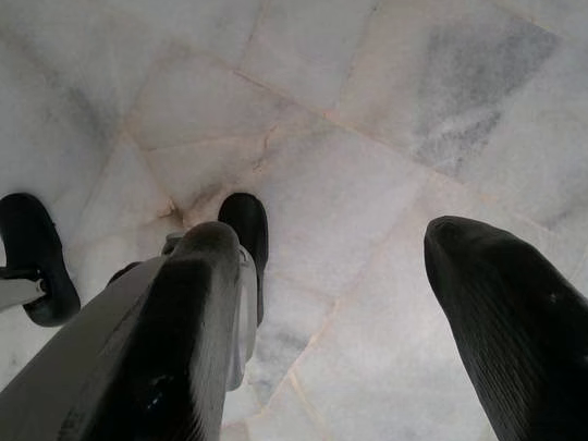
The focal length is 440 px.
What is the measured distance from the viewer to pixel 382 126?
62.5 centimetres

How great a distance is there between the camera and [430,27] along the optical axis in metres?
0.61

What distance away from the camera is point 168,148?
24.55 inches

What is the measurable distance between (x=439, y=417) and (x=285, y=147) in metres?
0.46

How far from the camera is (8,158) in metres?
0.62

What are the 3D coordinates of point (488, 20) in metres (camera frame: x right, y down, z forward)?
(0.276, -0.285, 0.616)

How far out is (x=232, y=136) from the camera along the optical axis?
622 mm

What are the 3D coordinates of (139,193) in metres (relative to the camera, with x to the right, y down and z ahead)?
(-0.222, -0.039, 0.629)

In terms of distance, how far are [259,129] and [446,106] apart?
0.27 meters

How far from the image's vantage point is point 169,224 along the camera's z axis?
63.3 cm

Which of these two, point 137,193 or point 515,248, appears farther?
point 137,193

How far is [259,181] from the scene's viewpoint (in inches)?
24.73

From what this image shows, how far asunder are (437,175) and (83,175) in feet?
1.67

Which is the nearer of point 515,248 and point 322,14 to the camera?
point 515,248

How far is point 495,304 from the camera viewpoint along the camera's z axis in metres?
0.07

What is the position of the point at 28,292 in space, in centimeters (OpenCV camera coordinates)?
(-34.8, 9.4, 57.4)

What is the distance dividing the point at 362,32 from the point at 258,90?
0.17 meters

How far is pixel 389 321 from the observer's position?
0.65 metres

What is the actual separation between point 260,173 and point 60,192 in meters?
0.29

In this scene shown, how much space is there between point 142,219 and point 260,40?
0.31 metres
